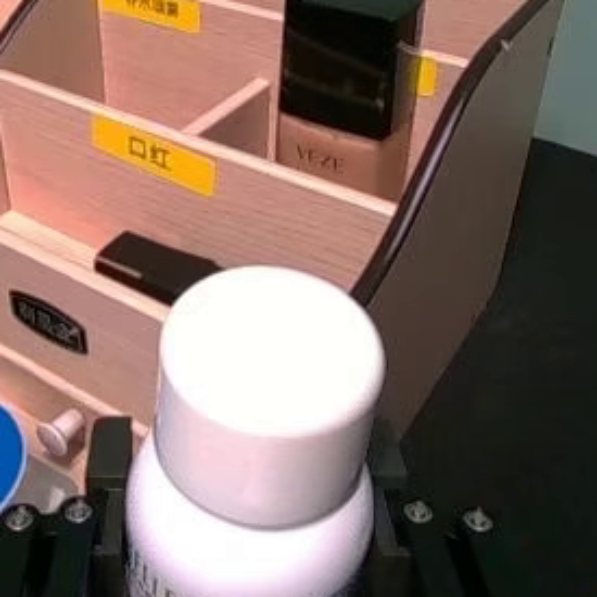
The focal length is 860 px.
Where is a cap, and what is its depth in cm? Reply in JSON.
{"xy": [274, 361], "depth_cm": 12.4}
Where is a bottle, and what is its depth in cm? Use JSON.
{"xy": [350, 33], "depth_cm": 25.1}
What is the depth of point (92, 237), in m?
0.31
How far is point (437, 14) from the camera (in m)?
0.32
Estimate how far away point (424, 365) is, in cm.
29.4
